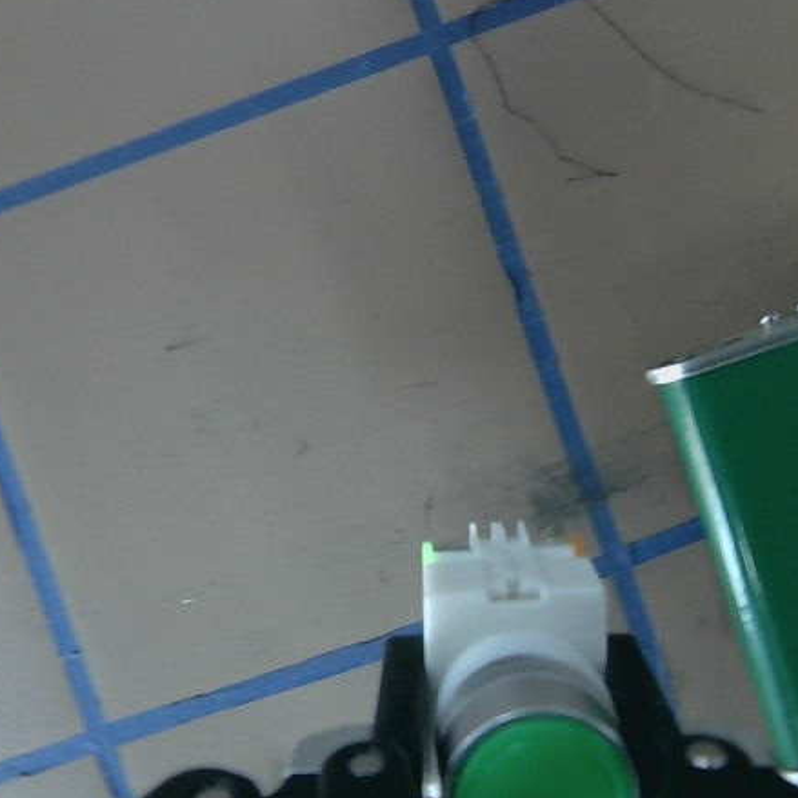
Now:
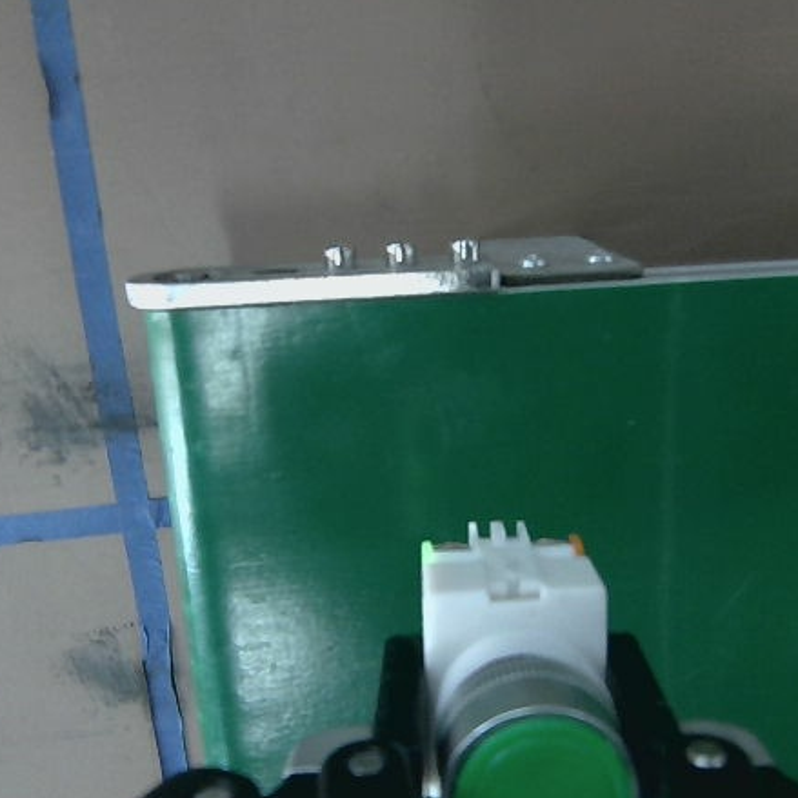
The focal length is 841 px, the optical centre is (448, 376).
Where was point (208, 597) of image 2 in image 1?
[749, 563]
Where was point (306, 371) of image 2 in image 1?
[779, 395]
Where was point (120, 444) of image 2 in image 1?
[598, 510]
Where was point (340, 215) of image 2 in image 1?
[710, 313]
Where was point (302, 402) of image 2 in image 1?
[782, 416]
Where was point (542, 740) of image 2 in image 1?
moved
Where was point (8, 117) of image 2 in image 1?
[489, 311]
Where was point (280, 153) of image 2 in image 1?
[663, 285]
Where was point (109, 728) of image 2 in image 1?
hidden
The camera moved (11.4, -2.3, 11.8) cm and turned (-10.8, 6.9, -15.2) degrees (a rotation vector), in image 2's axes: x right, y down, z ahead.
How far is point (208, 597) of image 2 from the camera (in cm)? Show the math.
In image 1: (749, 563)
Lens distortion: small
Corrected for the turn = (749, 563) rotated by (10.8, -6.9, 15.2) degrees = (598, 454)
Disparity in x = 598 - 208 = 390 px
Pixels from centre = 598 - 448 = 150 px
Depth = (focal length * move right - pixels from centre * move ahead) / disparity = (841 * 11.4 - 150 * 11.8) / 390 = (9587.4 - 1770) / 390 = 7817.4 / 390 = 20.0 cm
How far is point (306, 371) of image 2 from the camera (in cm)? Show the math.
In image 1: (779, 395)
Lens distortion: small
Corrected for the turn = (779, 395) rotated by (10.8, -6.9, 15.2) degrees = (674, 310)
Disparity in x = 674 - 306 = 368 px
Pixels from centre = 674 - 448 = 226 px
Depth = (focal length * move right - pixels from centre * move ahead) / disparity = (841 * 11.4 - 226 * 11.8) / 368 = (9587.4 - 2666.8) / 368 = 6920.6 / 368 = 18.8 cm
